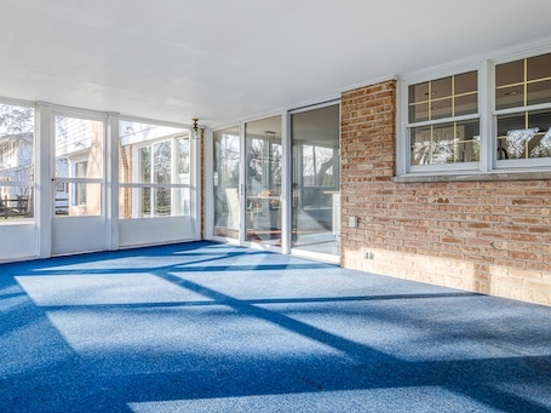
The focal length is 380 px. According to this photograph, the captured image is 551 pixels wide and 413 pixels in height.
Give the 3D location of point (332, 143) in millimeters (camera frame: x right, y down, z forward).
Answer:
(836, -957, 5771)

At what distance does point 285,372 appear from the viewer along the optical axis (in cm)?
232

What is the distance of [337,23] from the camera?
10.8 feet

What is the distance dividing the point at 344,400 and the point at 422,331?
4.22 feet

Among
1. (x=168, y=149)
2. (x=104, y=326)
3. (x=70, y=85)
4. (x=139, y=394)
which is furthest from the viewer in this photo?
(x=168, y=149)

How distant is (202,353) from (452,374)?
5.06 feet

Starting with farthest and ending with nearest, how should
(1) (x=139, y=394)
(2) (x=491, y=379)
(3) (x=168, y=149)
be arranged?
(3) (x=168, y=149) → (2) (x=491, y=379) → (1) (x=139, y=394)

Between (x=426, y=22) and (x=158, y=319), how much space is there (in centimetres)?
344

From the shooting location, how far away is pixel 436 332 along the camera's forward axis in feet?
10.1

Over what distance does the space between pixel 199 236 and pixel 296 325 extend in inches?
204

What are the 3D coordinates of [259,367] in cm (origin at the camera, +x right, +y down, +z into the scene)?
(-11, 99, 237)

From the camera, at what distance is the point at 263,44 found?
12.0 feet

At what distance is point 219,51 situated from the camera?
3792 millimetres

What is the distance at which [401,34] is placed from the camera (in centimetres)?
359

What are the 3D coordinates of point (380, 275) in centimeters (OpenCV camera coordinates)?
(131, 87, 498)

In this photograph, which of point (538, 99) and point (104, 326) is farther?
point (538, 99)

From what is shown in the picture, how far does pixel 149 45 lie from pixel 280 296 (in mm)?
2834

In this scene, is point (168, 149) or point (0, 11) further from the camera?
point (168, 149)

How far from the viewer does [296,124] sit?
20.6 feet

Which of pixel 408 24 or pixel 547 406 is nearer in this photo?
pixel 547 406

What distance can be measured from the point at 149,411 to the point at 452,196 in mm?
3829

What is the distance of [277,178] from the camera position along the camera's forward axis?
6549 millimetres

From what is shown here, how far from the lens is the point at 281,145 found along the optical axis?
6418 millimetres
